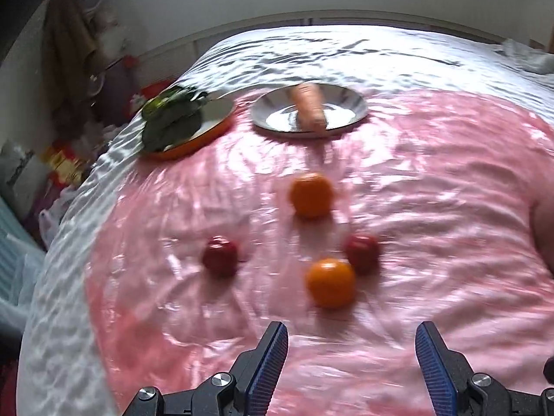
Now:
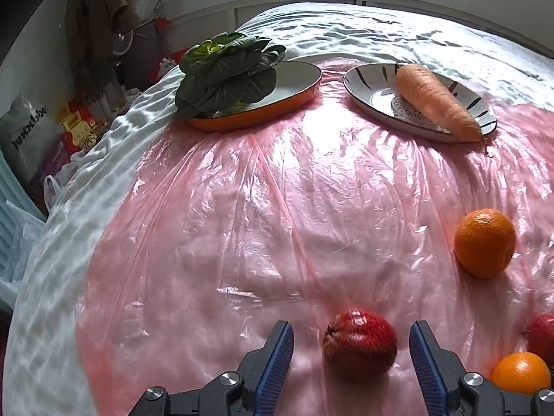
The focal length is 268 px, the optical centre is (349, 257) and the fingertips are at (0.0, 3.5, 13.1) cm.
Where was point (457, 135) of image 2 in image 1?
[315, 131]
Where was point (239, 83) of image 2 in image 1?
[180, 123]
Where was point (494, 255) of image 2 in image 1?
[312, 201]
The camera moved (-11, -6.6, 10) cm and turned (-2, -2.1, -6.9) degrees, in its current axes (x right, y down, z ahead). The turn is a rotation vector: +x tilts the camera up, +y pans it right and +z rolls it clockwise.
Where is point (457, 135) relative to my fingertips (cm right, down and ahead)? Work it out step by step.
Match in image 1: (315, 131)
Lens distortion: too large to triangulate
Depth by eye ≈ 21.2 cm
Right of the camera ≈ 9.8 cm
Down from the camera ≈ -11.1 cm
From the fingertips = (right, down, depth) - fingertips = (9.8, -11.1, 21.2) - (0.0, 3.5, 13.1) = (9.8, -14.6, 8.1) cm
Between the fingers? no
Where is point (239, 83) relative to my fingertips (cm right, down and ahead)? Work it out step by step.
Match in image 1: (180, 123)
Lens distortion: too large to triangulate
Depth by eye ≈ 21.8 cm
Right of the camera ≈ -11.4 cm
Down from the camera ≈ -18.1 cm
From the fingertips = (right, down, depth) - fingertips = (-11.4, -18.1, 21.8) - (0.0, 3.5, 13.1) = (-11.4, -21.6, 8.7) cm
Between the fingers? no
